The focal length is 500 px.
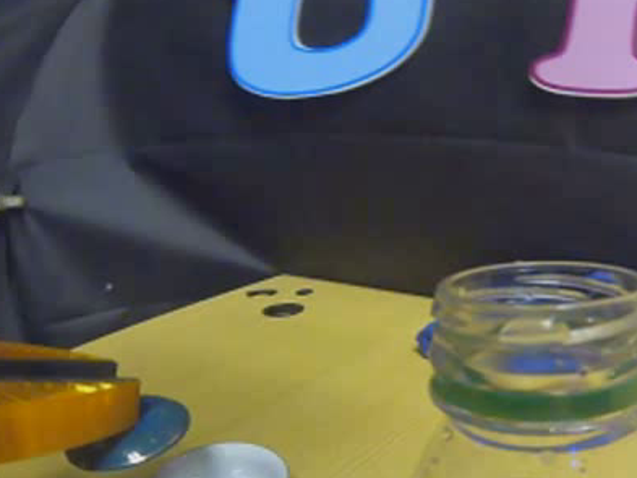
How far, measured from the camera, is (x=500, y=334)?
0.072m

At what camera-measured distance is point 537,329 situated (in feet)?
0.228

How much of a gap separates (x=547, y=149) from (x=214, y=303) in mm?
525

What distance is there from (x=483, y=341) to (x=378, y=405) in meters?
0.345

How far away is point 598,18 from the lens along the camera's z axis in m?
0.357

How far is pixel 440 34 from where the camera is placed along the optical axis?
0.463 metres

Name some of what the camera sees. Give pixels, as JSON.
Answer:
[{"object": "lid", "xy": [133, 444]}]

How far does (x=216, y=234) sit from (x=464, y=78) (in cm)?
47.1

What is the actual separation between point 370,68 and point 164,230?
1.416 feet

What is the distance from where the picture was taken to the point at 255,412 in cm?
41.4

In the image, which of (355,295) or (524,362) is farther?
(355,295)

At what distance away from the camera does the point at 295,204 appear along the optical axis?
68.6 centimetres

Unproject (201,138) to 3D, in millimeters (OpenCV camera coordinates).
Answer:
(-200, -184, 707)

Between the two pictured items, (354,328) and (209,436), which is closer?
(209,436)

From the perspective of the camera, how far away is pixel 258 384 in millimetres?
465

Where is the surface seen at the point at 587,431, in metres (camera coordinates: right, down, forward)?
(0.043, 0.035, 0.065)

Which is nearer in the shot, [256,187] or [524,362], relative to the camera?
[524,362]

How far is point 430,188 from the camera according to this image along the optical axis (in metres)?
0.552
